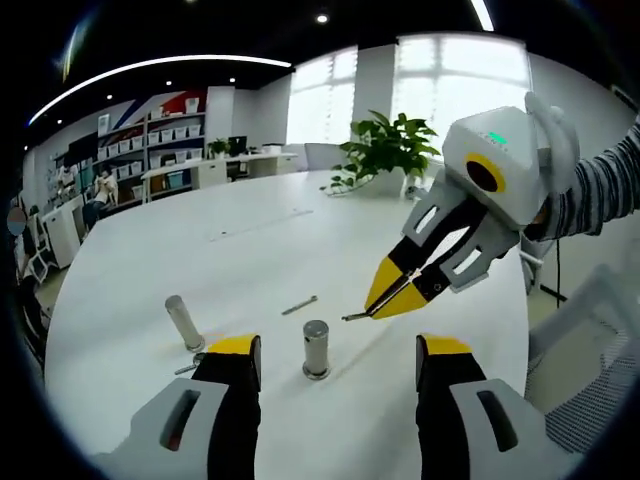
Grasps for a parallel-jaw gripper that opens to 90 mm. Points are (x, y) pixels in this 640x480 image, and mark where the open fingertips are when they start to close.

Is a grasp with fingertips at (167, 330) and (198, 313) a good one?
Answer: Yes

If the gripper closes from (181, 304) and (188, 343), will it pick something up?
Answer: Yes

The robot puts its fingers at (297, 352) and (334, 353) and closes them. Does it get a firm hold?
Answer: Yes

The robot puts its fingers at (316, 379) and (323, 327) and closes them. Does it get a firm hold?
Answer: Yes

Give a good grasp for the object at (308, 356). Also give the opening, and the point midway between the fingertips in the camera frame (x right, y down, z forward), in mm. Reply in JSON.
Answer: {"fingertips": [[294, 365], [335, 337]], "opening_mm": 47, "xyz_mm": [-15, 91, 167]}

